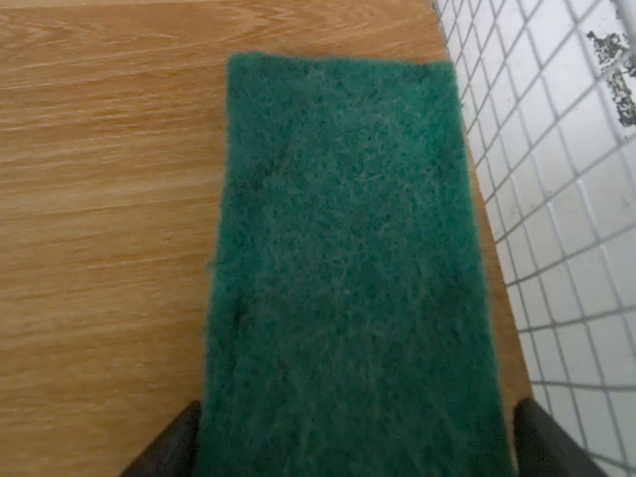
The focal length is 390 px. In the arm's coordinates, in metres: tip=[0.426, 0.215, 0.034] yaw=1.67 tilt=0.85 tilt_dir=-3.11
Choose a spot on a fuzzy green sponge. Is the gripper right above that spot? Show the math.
Fuzzy green sponge: at (352, 444)
Going straight down, the gripper lands at: (360, 418)
Error right in the image ≈ -0.002 m
Error up in the image ≈ -0.003 m
Image right, in the arm's axes = (cos(yaw), sin(yaw)) = (cos(1.67), sin(1.67)) = (-0.099, 0.995)
Image up, in the arm's axes = (-sin(yaw), cos(yaw)) = (-0.995, -0.099)
Move = error right × image right + error up × image up = -0.002 × (-0.099, 0.995) + (-0.003) × (-0.995, -0.099) = (0.003, -0.002) m
New position = tip + move = (0.426, 0.215) + (0.003, -0.002) = (0.429, 0.213) m
Distance to move = √(0.003² + (-0.002)²) = 0.004 m
Lined up (within 0.02 m)? 0.004 < 0.02, so yes
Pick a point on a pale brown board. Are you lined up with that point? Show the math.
Pale brown board: at (16, 106)
Going straight down, the gripper lands at: (360, 418)
Error right in the image ≈ -0.109 m
Error up in the image ≈ 0.083 m
Image right, in the arm's axes = (cos(yaw), sin(yaw)) = (cos(1.67), sin(1.67)) = (-0.099, 0.995)
Image up, in the arm's axes = (-sin(yaw), cos(yaw)) = (-0.995, -0.099)
Move = error right × image right + error up × image up = -0.109 × (-0.099, 0.995) + 0.083 × (-0.995, -0.099) = (-0.072, -0.117) m
New position = tip + move = (0.426, 0.215) + (-0.072, -0.117) = (0.354, 0.098) m
Distance to move = √((-0.072)² + (-0.117)²) = 0.137 m
Lined up (within 0.02 m)? 0.137 ≥ 0.02, so no
